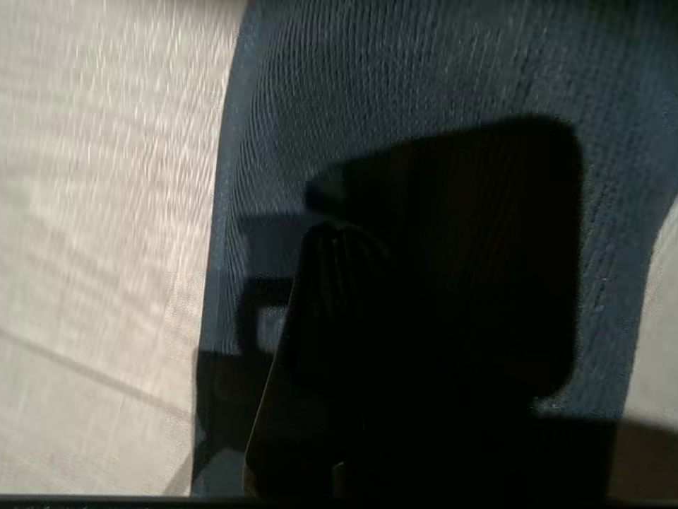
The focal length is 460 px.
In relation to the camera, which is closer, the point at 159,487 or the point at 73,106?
the point at 73,106

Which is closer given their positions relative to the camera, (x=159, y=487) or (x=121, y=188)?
(x=121, y=188)

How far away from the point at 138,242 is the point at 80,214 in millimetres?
20

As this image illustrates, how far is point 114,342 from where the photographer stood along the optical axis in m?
0.14

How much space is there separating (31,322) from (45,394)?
2.6 centimetres

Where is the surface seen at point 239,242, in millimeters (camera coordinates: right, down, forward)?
(-28, -3, 126)

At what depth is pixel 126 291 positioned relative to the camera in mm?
135

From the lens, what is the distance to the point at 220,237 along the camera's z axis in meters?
0.13

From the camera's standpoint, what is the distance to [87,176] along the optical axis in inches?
5.07

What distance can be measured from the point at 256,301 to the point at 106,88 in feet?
0.24

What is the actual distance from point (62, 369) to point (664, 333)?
0.575 feet

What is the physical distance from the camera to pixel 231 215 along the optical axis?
12.4 centimetres

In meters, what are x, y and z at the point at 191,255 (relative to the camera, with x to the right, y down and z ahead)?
(-0.043, 0.000, 0.130)

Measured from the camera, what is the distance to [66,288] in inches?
5.39

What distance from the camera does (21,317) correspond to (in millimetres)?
141

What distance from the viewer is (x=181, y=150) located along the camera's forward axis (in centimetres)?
12.4

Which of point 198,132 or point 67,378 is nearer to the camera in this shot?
point 198,132

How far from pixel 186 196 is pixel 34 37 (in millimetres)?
62

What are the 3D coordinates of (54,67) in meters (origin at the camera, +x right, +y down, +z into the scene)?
(-0.081, -0.053, 0.123)

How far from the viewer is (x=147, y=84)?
0.12m
